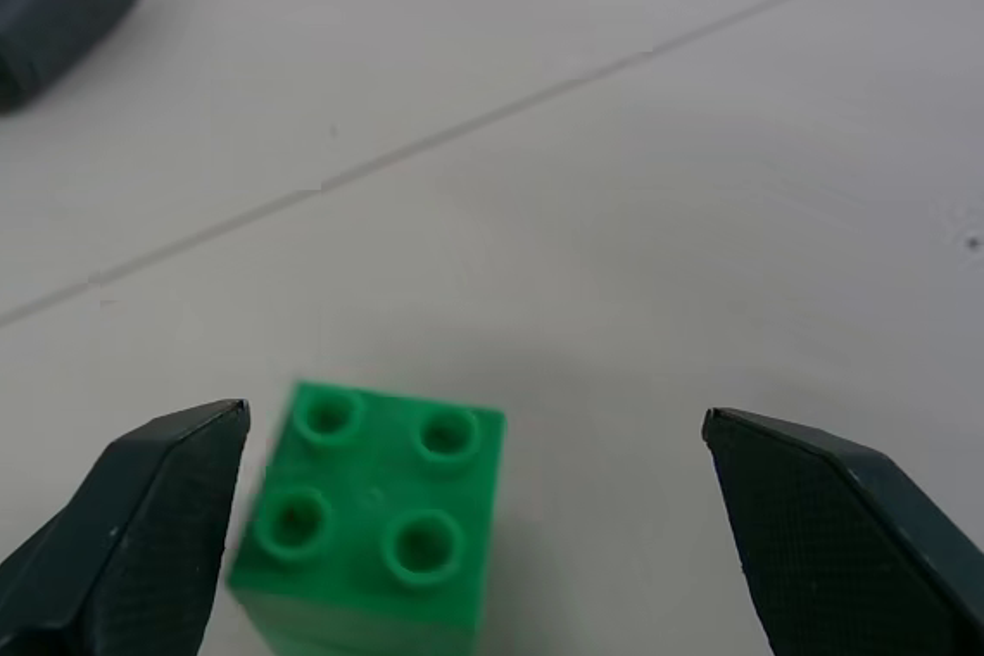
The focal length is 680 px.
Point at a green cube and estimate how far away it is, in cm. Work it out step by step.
Location: (375, 532)
Edges: (250, 507), (489, 555)
Size in the image = √((489 − 250)² + (555 − 507)²) = 244 px
True size ≈ 3.2 cm
Depth = focal length × true size ÷ size in the image = 680 × 3.2 ÷ 244 = 8.9 cm
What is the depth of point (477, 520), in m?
0.089
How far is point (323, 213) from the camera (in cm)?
18.2
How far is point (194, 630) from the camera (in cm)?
7.7
